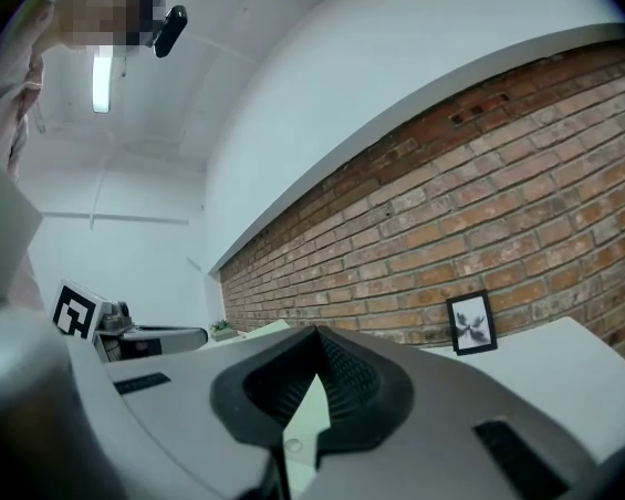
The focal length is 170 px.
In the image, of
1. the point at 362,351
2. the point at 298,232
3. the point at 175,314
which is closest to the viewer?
the point at 362,351

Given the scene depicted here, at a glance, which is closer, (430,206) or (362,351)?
(362,351)

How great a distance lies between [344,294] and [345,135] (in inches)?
22.22

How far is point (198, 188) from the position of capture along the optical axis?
2123 millimetres

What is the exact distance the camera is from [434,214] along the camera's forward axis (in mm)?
407

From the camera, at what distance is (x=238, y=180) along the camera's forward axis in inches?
43.70

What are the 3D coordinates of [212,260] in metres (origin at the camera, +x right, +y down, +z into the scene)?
(-1.014, 0.110, 1.570)

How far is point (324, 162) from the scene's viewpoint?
0.557 meters

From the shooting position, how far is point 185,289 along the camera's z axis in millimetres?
1655

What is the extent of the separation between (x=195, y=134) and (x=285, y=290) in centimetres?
238.3

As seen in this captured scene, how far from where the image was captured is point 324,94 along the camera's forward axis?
0.520 m

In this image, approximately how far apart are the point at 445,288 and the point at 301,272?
23.74 inches

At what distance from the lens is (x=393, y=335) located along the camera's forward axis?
0.482 metres

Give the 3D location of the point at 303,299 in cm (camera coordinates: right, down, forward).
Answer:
(-4.4, 24.2, 80.1)

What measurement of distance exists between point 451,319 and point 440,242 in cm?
21.0

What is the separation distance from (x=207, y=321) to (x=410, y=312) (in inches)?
80.13

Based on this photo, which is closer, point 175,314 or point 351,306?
point 351,306

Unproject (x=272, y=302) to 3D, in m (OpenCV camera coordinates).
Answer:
(-0.249, 0.328, 1.007)

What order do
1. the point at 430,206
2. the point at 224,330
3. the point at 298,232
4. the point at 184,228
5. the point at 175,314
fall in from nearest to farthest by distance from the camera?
the point at 430,206 < the point at 298,232 < the point at 224,330 < the point at 175,314 < the point at 184,228

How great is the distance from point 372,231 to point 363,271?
0.473 feet

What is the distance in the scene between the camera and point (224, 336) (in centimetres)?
114.3

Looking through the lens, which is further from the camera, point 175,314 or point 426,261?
point 175,314

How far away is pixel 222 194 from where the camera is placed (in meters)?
1.396
